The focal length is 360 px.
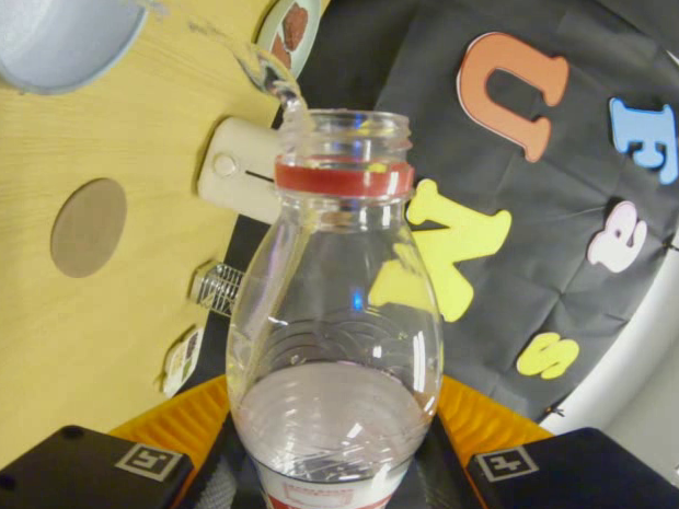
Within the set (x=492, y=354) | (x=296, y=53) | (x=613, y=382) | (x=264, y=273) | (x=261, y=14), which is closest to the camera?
(x=264, y=273)

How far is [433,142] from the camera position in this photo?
78.4 centimetres

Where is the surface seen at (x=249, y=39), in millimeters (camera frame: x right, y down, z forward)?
(-118, -320, 379)

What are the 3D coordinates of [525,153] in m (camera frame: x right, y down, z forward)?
(0.485, -0.291, 0.809)

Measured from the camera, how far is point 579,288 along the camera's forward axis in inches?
38.44

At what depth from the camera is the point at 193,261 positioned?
1.841ft

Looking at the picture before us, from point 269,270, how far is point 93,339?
374 mm

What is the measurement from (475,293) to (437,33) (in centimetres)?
78.6

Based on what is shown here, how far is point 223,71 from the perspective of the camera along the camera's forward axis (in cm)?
37.0

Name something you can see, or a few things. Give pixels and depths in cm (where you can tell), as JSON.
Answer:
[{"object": "clear bottle", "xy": [334, 337]}, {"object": "pale cup", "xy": [64, 10]}, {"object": "thin stream", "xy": [233, 47], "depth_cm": 35.4}, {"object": "round brown coaster", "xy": [89, 227], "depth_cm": 26.7}]

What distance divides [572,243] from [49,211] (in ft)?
3.81

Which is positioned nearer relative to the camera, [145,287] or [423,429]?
[423,429]

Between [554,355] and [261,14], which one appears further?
[554,355]

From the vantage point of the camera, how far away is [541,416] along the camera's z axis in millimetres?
1199

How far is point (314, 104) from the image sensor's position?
736mm

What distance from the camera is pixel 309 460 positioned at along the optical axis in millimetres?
81

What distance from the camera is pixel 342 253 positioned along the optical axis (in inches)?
3.19

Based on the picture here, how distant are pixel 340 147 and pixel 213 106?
1.314 feet
